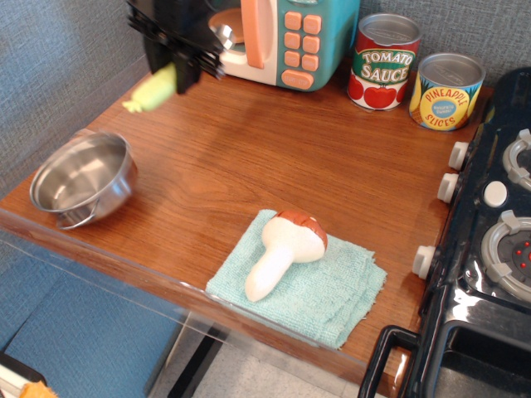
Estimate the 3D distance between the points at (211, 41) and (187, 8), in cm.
3.2
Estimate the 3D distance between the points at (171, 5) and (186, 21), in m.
0.021
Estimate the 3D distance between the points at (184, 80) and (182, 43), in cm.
3.1
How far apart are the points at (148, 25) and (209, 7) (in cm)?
5.7
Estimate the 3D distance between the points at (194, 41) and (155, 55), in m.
0.053
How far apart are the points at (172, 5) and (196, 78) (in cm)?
8.7
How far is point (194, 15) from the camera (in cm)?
42.4
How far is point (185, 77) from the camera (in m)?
0.449
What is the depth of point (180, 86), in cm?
46.5
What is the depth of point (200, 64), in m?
0.440
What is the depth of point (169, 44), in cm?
44.6
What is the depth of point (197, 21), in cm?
43.2
